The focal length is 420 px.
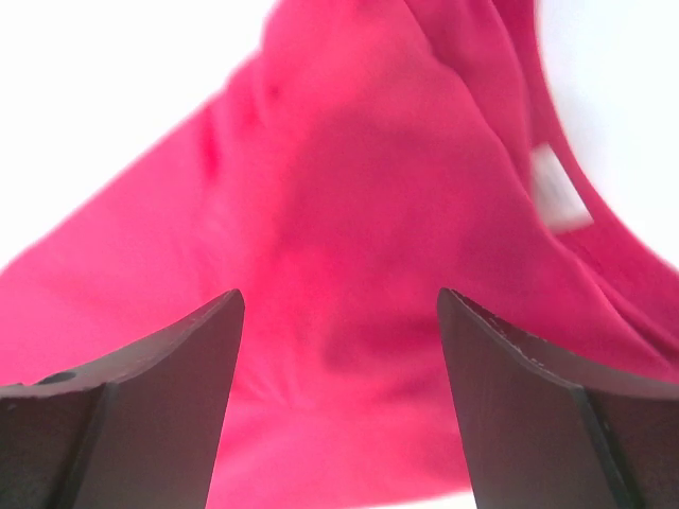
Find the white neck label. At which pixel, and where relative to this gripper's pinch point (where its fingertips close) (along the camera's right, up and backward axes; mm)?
(557, 186), offset (81, 39, -8)

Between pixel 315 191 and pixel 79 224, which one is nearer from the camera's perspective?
pixel 315 191

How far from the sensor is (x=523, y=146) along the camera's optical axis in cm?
15.4

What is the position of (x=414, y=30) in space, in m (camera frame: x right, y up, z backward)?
(0.024, 0.078, -0.153)

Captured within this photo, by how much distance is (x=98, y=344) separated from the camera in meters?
0.238

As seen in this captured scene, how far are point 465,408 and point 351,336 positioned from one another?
0.065 metres

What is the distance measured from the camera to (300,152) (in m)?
0.166

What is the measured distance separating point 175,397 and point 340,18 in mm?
145

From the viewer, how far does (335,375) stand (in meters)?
0.177

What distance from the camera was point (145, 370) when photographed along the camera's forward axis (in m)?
0.077

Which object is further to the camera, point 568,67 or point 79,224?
point 79,224

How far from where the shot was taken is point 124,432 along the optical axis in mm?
69

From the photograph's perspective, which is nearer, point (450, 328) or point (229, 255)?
point (450, 328)

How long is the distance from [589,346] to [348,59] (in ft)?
0.483

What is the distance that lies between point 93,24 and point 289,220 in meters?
0.147

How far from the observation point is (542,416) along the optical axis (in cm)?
7.2

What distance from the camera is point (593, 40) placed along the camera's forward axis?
0.479ft

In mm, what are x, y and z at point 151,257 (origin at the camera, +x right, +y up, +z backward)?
(-107, -8, -218)
